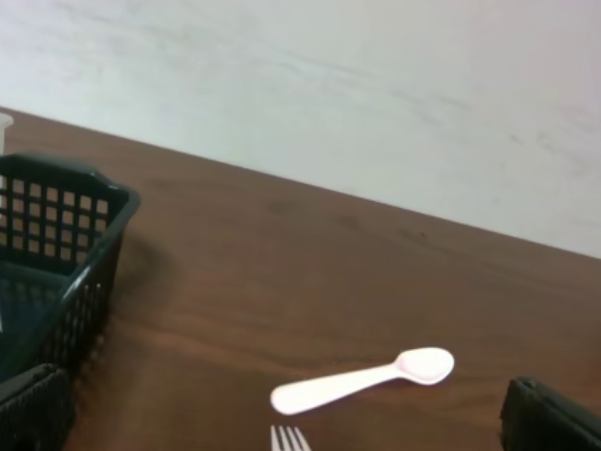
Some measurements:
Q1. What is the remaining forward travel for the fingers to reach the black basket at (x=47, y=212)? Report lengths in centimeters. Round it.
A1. 23 cm

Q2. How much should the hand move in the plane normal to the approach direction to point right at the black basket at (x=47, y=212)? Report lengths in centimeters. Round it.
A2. left 17 cm / down 5 cm

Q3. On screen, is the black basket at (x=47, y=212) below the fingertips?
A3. no

